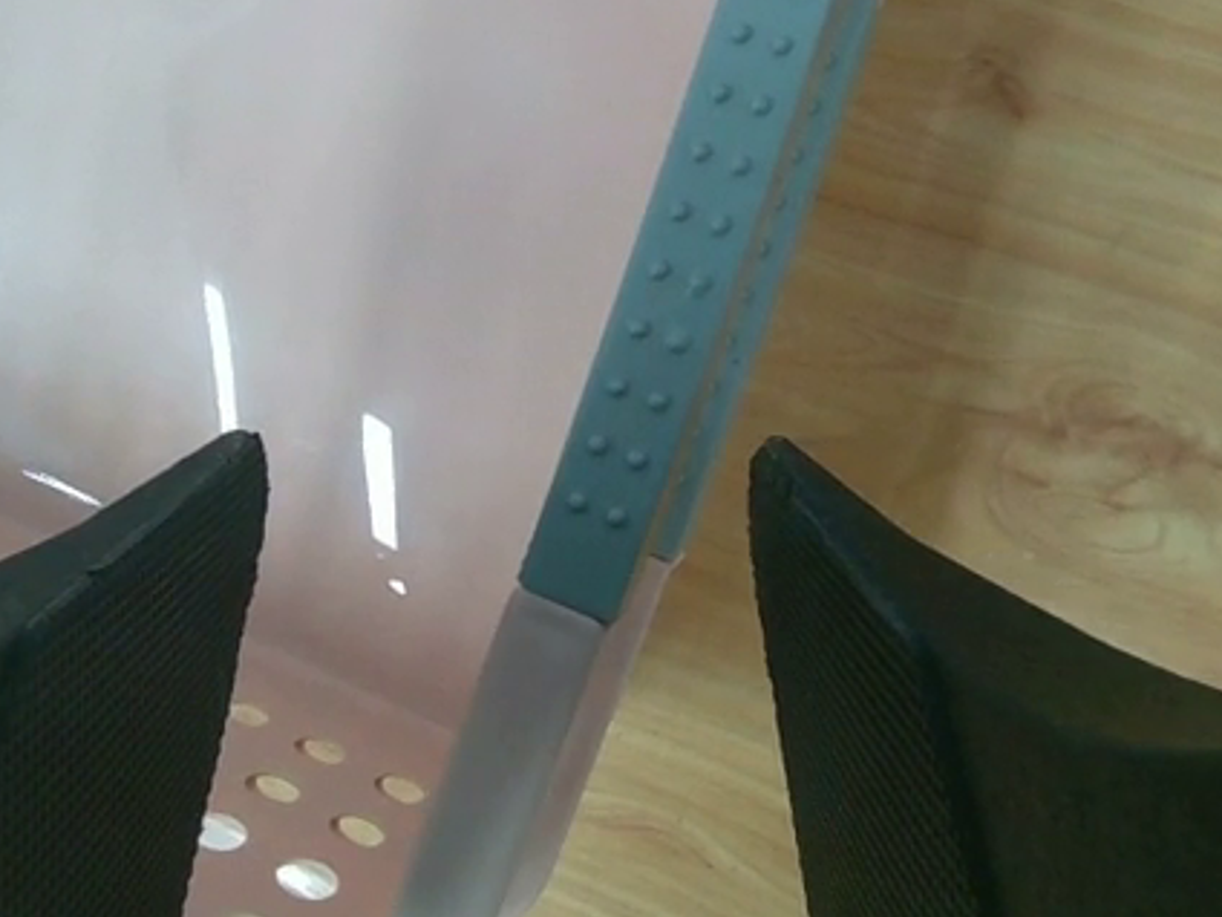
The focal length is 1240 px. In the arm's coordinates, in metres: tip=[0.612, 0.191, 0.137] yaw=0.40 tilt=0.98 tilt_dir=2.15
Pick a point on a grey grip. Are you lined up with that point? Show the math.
Grey grip: pixel (721, 235)
Spot straight below the gripper: (659, 442)
Gap right in the picture ≈ 0.029 m
Gap up in the picture ≈ 0.024 m
Picture right, in the arm's axes = (cos(yaw), sin(yaw)) = (cos(0.40), sin(0.40)) = (0.921, 0.389)
Picture up, in the arm's axes = (-sin(yaw), cos(yaw)) = (-0.389, 0.921)
Move = gap right × picture right + gap up × picture up = 0.029 × (0.921, 0.389) + 0.024 × (-0.389, 0.921) = (0.017, 0.033) m
Target = tip + move = (0.612, 0.191) + (0.017, 0.033) = (0.629, 0.224) m
Distance to move = √(0.017² + 0.033²) = 0.037 m
Lined up (within 0.02 m)? 0.037 ≥ 0.02, so no
